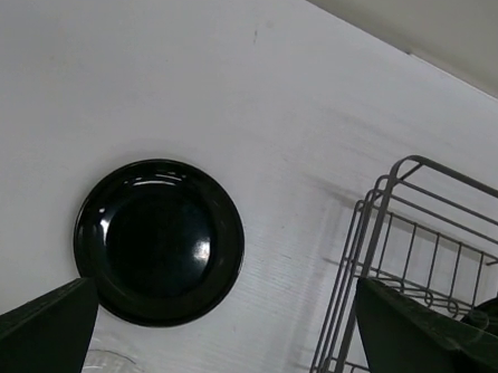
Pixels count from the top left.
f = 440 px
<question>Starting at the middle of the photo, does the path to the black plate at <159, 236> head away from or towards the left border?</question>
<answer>Towards</answer>
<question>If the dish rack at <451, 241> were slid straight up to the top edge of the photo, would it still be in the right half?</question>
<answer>Yes</answer>
